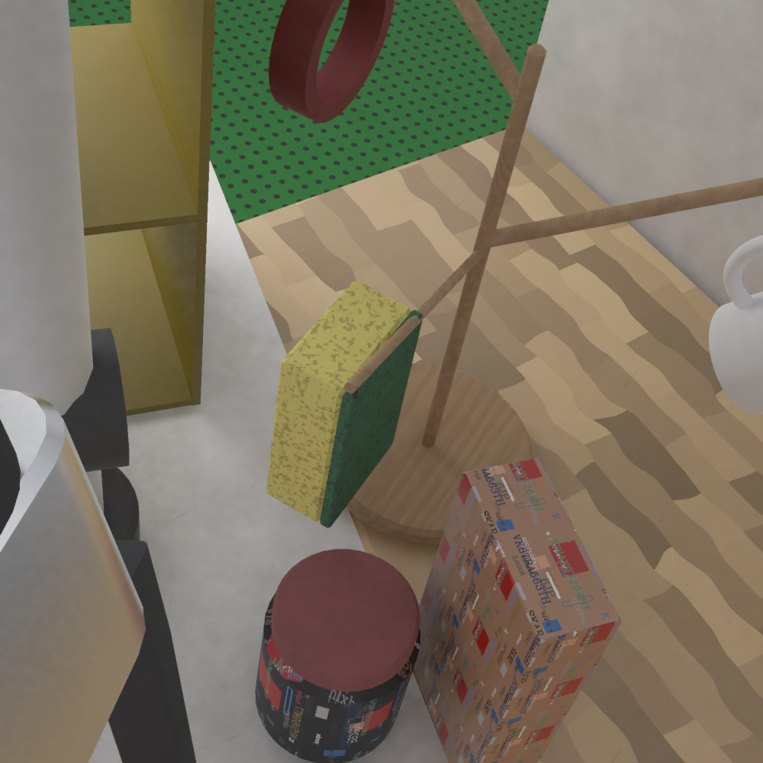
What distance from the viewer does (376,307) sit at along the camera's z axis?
0.57m

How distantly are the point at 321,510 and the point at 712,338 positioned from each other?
0.26 meters

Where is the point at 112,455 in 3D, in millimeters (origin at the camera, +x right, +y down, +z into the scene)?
(-133, 37, 587)

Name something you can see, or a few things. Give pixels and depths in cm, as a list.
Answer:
- sponge (327, 416): 54.5 cm
- box (508, 618): 52.9 cm

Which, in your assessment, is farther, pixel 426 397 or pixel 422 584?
pixel 426 397

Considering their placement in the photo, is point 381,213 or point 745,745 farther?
point 381,213

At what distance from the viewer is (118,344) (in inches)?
31.24

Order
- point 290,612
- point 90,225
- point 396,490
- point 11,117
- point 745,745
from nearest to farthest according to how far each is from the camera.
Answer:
point 11,117 < point 290,612 < point 90,225 < point 745,745 < point 396,490

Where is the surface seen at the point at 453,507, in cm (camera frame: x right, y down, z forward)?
(3.5, 6.1, 57.2)

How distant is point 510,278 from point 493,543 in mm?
398

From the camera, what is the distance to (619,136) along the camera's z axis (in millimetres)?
938

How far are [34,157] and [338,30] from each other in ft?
6.68

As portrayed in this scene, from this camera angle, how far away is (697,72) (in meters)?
0.85

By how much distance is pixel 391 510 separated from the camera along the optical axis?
0.73 m

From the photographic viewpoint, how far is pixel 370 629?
0.58 metres

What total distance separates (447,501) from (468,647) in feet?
0.54

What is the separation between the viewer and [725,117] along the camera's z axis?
2.767 feet

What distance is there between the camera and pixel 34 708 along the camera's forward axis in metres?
0.22
